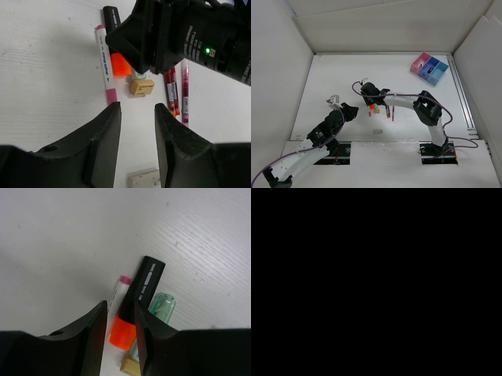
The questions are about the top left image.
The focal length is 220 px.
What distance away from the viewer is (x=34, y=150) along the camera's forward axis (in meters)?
0.250

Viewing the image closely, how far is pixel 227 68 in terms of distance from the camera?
0.596 ft

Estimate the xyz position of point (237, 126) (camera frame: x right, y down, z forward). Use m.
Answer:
(0.258, 0.077, 0.489)

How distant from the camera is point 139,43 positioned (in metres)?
0.236

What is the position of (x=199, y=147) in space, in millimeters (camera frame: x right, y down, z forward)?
(25, 18, 73)

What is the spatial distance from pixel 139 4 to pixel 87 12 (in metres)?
0.131

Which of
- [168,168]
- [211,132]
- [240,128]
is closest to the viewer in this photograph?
[168,168]

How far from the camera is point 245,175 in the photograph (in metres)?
0.030

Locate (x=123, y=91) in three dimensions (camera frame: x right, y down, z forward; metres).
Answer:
(-0.002, -0.004, 0.324)

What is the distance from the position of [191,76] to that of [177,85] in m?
0.048

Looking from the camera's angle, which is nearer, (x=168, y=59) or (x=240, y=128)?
(x=168, y=59)

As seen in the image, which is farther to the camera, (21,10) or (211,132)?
(211,132)

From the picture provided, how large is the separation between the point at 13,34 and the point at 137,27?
0.455 feet

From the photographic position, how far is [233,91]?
1.652 ft

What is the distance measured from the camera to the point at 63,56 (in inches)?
11.03

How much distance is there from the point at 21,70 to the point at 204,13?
0.200 metres

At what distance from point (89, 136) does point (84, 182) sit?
0.022 m

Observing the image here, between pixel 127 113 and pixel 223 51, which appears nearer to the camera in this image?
pixel 223 51

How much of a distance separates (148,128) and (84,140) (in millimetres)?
263

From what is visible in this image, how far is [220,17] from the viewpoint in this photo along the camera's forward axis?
0.577 feet

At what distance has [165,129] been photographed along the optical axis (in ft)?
0.313

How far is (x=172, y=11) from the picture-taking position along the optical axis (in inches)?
7.01

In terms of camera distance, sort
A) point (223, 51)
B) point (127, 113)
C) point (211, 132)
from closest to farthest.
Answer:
point (223, 51) → point (127, 113) → point (211, 132)
